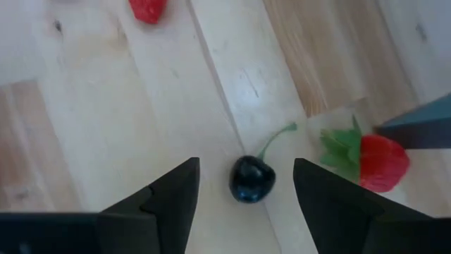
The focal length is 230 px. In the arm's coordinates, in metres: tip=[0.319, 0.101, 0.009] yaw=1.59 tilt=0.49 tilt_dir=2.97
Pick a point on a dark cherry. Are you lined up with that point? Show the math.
Dark cherry: at (248, 179)
Going straight down, the gripper lands at: (242, 165)
Error right in the picture: about 0.003 m
Error up in the picture: about -0.007 m
Picture right, in the arm's axes = (cos(yaw), sin(yaw)) = (cos(1.59), sin(1.59)) = (-0.019, 1.000)
Picture up, in the arm's axes = (-sin(yaw), cos(yaw)) = (-1.000, -0.019)
Move = error right * picture right + error up * picture up = 0.003 * (-0.019, 1.000) + (-0.007) * (-1.000, -0.019) = (0.007, 0.003) m
Goal = tip + move = (0.319, 0.101) + (0.007, 0.003) = (0.326, 0.104) m
Length of the move = sqrt(0.007^2 + 0.003^2) = 0.008 m
Lined up (within 0.02 m)? 0.008 < 0.02, so yes
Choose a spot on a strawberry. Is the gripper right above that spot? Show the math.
Strawberry: at (378, 162)
Going straight down, the gripper lands at: (242, 165)
Error right in the picture: about 0.074 m
Error up in the picture: about 0.002 m
Picture right, in the arm's axes = (cos(yaw), sin(yaw)) = (cos(1.59), sin(1.59)) = (-0.019, 1.000)
Picture up, in the arm's axes = (-sin(yaw), cos(yaw)) = (-1.000, -0.019)
Move = error right * picture right + error up * picture up = 0.074 * (-0.019, 1.000) + 0.002 * (-1.000, -0.019) = (-0.003, 0.074) m
Goal = tip + move = (0.319, 0.101) + (-0.003, 0.074) = (0.316, 0.175) m
Length of the move = sqrt((-0.003)^2 + 0.074^2) = 0.074 m
Lined up (within 0.02 m)? 0.074 >= 0.02, so no
